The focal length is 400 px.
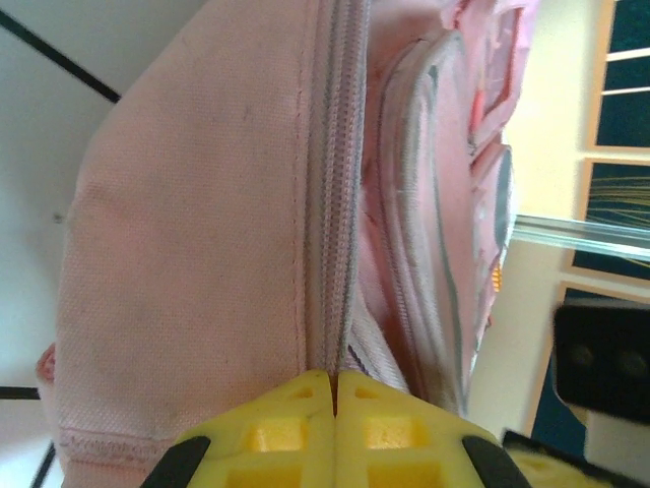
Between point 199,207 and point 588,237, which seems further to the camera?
point 588,237

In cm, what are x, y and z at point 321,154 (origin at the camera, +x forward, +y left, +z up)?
(9.1, 0.0, 2.1)

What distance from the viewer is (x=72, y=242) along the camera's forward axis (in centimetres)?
9.8

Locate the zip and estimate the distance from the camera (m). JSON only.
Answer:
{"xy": [331, 203], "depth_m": 0.091}

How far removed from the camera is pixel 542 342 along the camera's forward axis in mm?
740

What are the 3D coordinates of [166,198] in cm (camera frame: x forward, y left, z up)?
(9.8, 3.9, 1.2)

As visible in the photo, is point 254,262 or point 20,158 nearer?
point 254,262

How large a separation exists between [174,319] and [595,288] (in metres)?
0.838

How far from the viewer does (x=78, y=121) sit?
4.96 inches

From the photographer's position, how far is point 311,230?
3.62 inches

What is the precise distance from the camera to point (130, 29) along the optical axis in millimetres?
132

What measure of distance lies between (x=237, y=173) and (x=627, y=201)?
74.7 centimetres

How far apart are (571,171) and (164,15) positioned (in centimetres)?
64.6

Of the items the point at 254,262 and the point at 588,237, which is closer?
the point at 254,262

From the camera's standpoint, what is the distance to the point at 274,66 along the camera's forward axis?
3.67 inches

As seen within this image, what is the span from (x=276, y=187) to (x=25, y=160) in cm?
8.1

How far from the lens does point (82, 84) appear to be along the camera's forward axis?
125 mm

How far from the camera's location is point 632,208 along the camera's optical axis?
2.141ft
